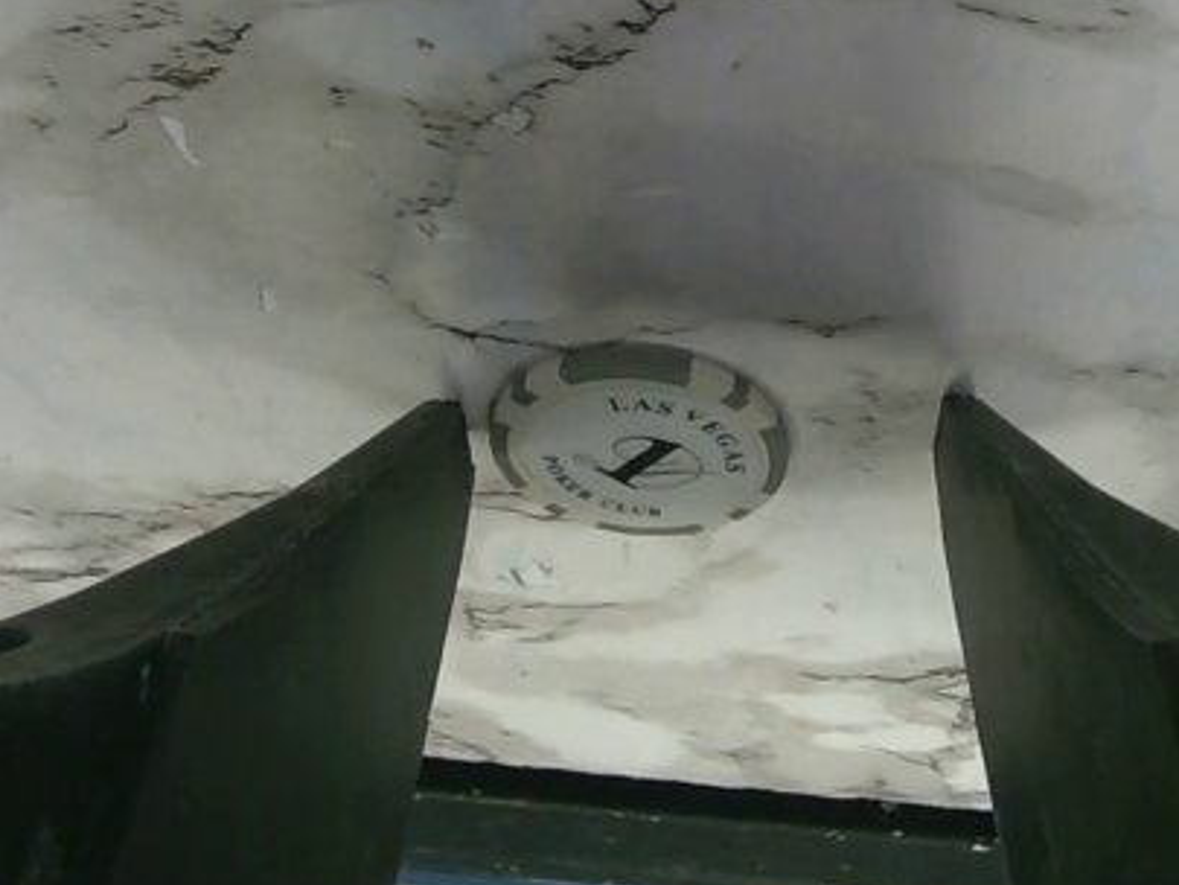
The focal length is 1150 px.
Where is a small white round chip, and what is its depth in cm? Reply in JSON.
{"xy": [636, 441], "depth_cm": 15.1}
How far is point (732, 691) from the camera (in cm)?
21.5
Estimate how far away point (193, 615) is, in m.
0.081
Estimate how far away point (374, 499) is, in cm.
11.1
